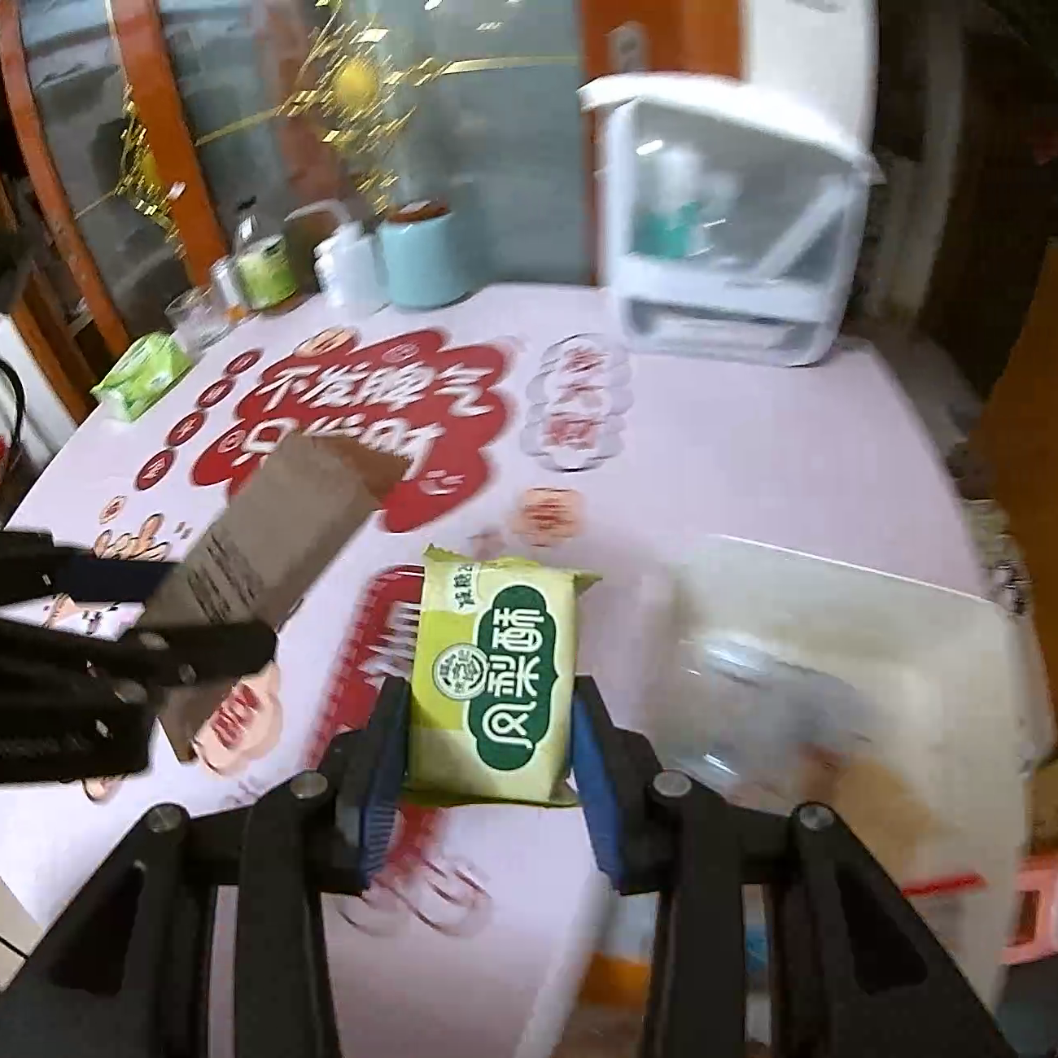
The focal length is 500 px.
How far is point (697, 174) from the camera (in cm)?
33.2
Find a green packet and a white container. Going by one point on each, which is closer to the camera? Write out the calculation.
Green packet: pixel (496, 626), depth ≈ 12.2 cm
White container: pixel (759, 288), depth ≈ 37.7 cm
Depths: 12.2 < 37.7
Closer to the camera: green packet
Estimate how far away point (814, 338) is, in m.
0.422
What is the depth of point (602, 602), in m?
0.322
